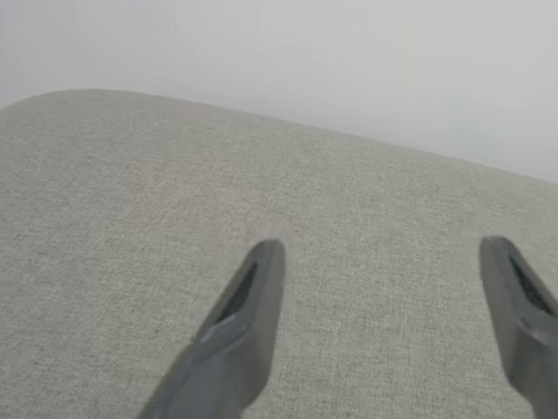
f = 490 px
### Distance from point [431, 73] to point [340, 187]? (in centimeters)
27.1 centimeters

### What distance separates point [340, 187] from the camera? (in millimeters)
352 millimeters

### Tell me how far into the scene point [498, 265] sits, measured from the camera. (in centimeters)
8.0 centimeters

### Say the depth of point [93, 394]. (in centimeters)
22.4 centimeters

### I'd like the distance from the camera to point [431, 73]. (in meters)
0.541 meters

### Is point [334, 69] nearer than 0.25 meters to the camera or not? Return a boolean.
False

